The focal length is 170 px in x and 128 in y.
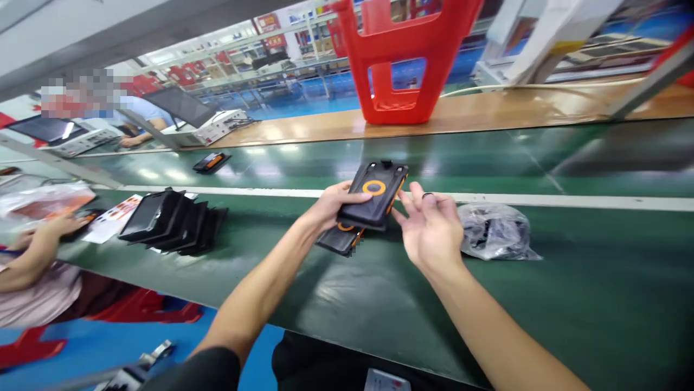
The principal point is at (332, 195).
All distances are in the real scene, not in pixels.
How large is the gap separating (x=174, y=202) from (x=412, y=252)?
0.591 meters

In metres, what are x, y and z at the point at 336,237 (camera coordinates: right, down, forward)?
(0.010, 0.133, 0.410)

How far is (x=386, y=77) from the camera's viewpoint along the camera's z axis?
840 millimetres

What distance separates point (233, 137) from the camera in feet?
3.839

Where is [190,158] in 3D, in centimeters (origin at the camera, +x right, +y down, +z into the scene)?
(-107.2, -37.9, 128.9)

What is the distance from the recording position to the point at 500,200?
0.417 m

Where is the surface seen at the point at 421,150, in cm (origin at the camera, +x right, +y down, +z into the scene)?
(42.3, -28.9, 81.4)

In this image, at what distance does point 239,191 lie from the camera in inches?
25.92

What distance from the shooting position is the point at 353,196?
29.2 cm

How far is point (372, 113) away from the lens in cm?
76.1

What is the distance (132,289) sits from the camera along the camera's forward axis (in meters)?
0.752

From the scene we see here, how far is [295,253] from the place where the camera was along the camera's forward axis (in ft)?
0.958

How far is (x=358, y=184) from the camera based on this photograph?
331 millimetres
